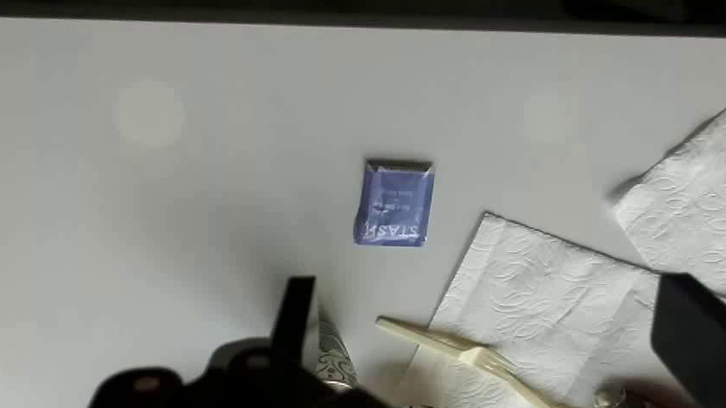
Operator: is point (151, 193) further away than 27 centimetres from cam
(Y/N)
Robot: Y
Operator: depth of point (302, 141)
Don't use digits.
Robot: Fifty-three centimetres
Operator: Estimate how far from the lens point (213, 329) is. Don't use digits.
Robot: Fifty-eight centimetres
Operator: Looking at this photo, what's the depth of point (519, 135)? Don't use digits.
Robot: Fifty-five centimetres
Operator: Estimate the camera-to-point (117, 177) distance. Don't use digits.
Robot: Fifty-three centimetres
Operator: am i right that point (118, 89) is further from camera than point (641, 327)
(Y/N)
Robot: N
